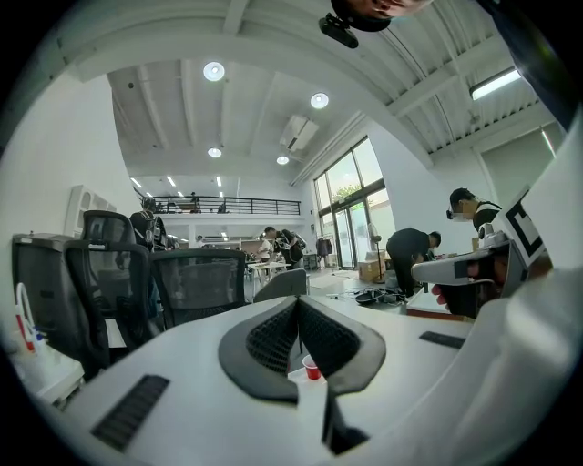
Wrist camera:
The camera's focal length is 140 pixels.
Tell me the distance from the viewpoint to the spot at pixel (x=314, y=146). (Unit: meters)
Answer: about 4.80 m
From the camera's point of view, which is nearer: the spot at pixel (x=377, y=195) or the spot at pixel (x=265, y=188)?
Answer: the spot at pixel (x=377, y=195)
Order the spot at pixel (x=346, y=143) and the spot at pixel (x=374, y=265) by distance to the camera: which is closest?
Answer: the spot at pixel (x=374, y=265)
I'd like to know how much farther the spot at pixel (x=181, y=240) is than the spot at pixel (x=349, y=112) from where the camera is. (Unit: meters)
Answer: about 0.88 m
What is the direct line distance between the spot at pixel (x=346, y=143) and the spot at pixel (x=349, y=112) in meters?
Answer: about 1.02 m
